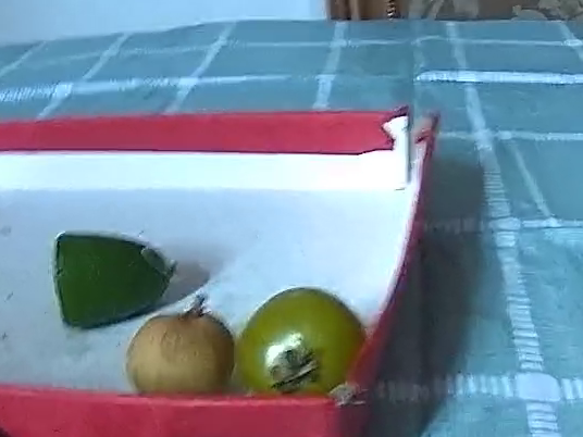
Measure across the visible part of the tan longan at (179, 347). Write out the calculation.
Real size ≈ 2.9 cm
Opposite edges: (127, 347), (234, 347)
Size in pixels = 234 - 127 = 107 px
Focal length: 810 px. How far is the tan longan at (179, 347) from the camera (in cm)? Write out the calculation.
Depth = focal length * real size / size in pixels = 810 * 2.9 / 107 = 22.0 cm
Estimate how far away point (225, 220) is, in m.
0.325
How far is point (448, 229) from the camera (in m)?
0.312
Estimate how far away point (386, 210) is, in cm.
32.1
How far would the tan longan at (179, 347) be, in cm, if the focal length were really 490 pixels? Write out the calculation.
Depth = focal length * real size / size in pixels = 490 * 2.9 / 107 = 13.3 cm
